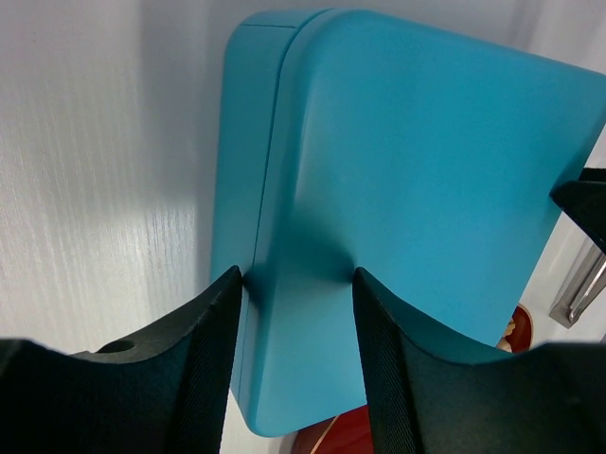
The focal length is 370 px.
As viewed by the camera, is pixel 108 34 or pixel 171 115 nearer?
pixel 108 34

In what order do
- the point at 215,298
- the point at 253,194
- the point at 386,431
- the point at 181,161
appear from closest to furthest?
the point at 386,431
the point at 215,298
the point at 253,194
the point at 181,161

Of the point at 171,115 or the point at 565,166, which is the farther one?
the point at 565,166

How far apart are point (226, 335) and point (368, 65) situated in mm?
91

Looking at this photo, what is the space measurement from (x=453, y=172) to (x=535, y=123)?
0.158 ft

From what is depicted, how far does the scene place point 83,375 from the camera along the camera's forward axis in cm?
4.4

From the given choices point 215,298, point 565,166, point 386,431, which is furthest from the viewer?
point 565,166

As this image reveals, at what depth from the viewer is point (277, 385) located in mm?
156

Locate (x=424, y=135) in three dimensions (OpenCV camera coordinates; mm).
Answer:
(42, -33, 129)

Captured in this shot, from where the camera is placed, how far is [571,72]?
0.506 ft

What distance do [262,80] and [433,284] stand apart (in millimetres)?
119

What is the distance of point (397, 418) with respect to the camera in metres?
0.079

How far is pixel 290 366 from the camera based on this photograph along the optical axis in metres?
0.154

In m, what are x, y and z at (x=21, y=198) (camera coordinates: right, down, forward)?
(-0.105, -0.012, 0.137)

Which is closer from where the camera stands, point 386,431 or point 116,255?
point 386,431

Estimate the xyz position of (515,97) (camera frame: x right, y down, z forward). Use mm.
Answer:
(83, -51, 144)

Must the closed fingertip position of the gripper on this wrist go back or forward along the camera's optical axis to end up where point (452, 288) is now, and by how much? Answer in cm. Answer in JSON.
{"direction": "forward", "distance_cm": 3.6}

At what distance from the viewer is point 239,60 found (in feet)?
0.442

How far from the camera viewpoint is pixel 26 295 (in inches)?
6.03

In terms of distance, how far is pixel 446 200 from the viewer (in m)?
0.152

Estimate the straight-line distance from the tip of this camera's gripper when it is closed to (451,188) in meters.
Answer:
0.072

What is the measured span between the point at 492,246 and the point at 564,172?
0.054 meters

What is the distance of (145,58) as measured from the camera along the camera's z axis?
0.136 meters

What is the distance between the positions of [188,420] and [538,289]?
437 millimetres

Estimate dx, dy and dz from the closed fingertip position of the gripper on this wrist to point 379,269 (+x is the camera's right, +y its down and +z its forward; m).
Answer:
(0.034, -0.002, 0.002)

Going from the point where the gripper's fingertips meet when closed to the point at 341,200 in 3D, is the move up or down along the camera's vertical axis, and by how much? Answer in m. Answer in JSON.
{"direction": "up", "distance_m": 0.028}

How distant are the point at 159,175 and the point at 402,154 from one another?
100mm
